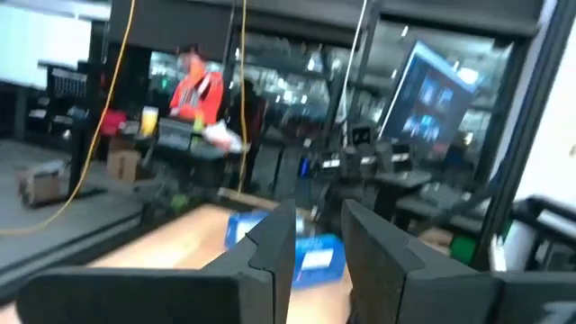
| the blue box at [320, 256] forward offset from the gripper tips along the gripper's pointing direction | 0.335 meters |
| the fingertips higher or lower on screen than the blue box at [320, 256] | higher |
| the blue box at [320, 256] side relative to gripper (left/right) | right |
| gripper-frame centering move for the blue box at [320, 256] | 0.042 meters to the right / 0.276 meters down |
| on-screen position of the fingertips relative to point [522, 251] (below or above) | above |
